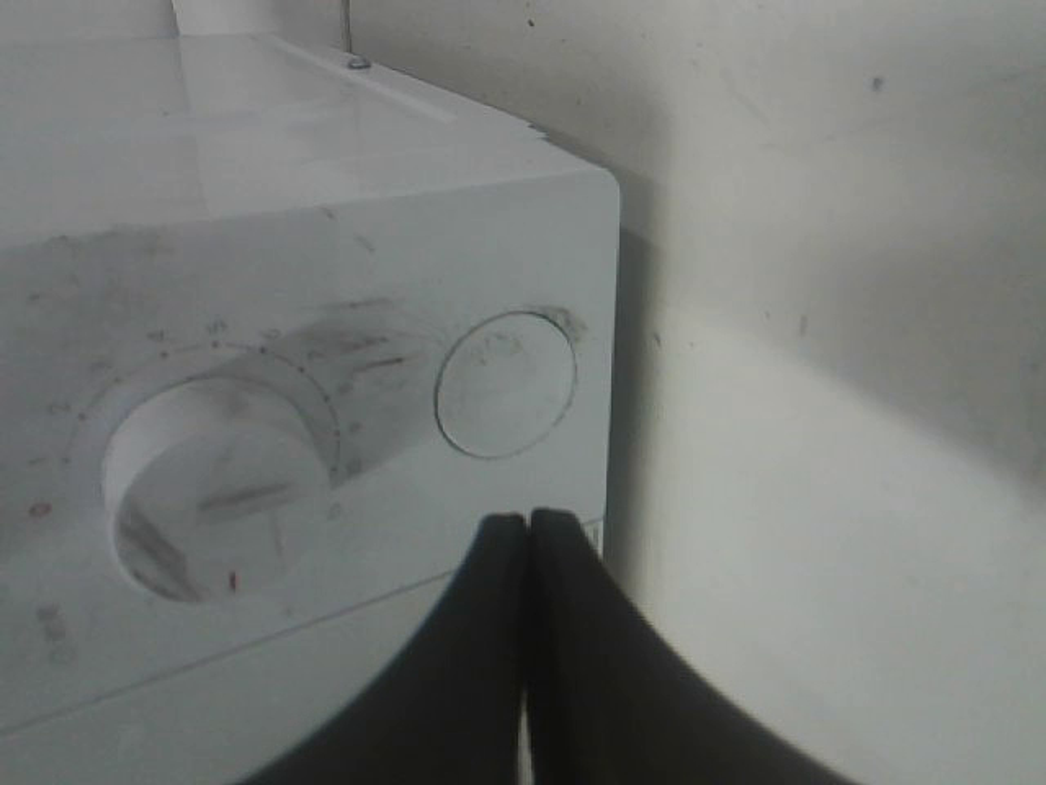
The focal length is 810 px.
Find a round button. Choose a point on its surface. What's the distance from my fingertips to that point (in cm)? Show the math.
Where the fingertips would meet: at (524, 572), depth ≈ 12.0 cm
Round button: at (510, 375), depth ≈ 18.1 cm
Forward = object depth − fingertip depth = 18.1 − 12.0 = 6.1 cm
Right of the fingertips ≈ -0.3 cm
Down from the fingertips ≈ -2.8 cm
Straight-line distance = √(forward² + right² + down²) = √(6.1² + (-0.3)² + (-2.8)²) = 6.7 cm
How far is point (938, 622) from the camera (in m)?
0.144
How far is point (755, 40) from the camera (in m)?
0.158
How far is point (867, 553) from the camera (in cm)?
15.6
